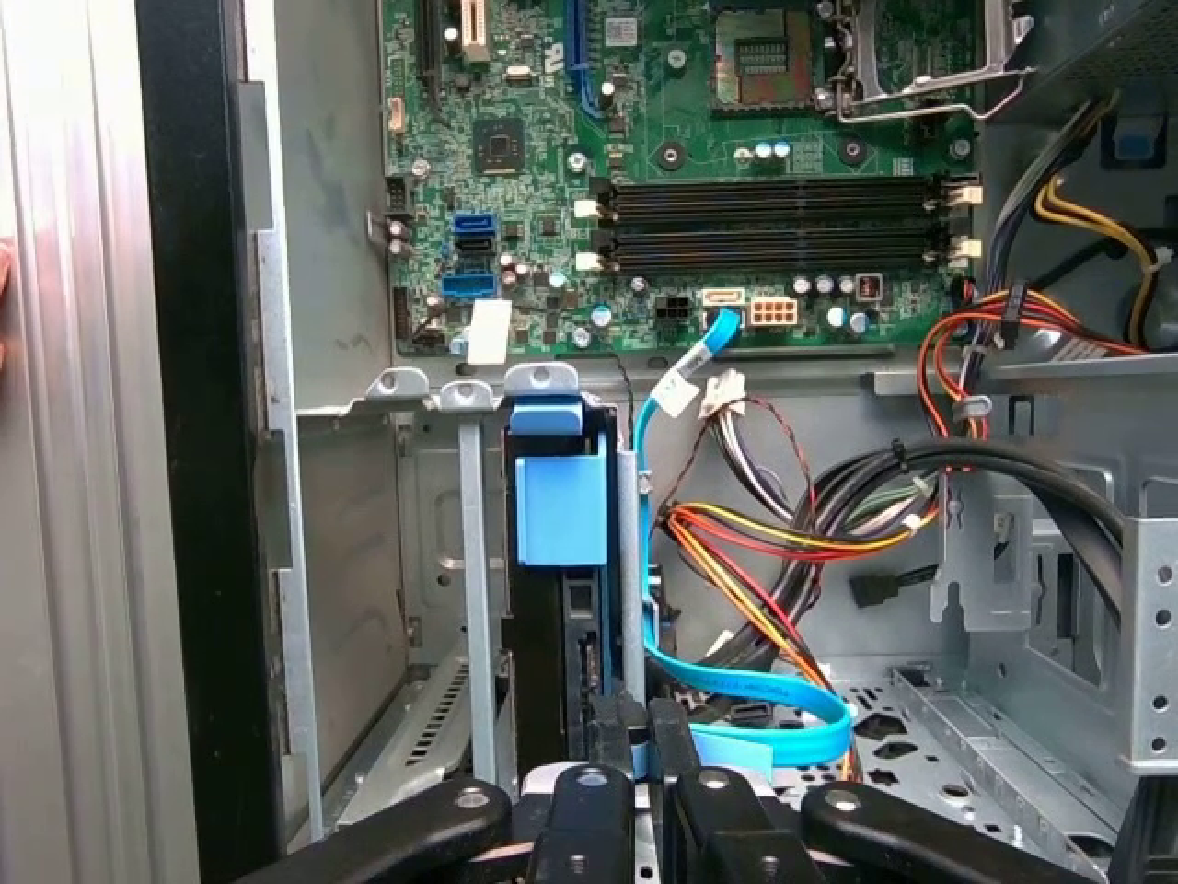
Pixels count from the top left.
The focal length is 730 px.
- Grasp planning: width of the blue latch at 562,514, in millimetres?
= 21
- Compare the depth of the motherboard at 623,170 and the blue latch at 562,514; which is closer to the camera?
= blue latch
